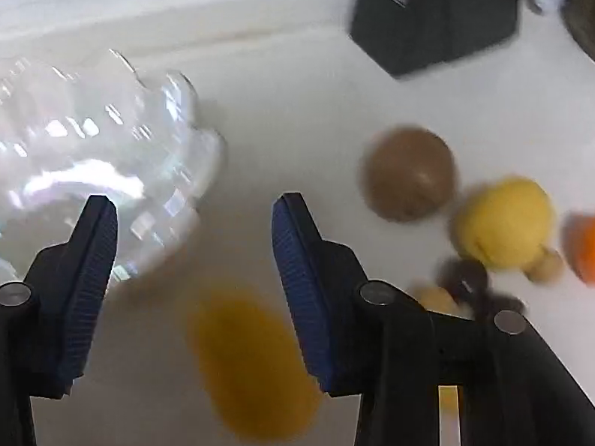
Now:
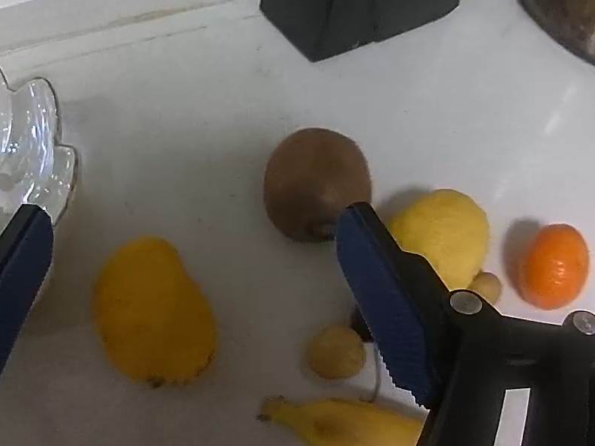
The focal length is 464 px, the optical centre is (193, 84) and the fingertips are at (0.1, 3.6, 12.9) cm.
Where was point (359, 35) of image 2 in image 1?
[434, 57]
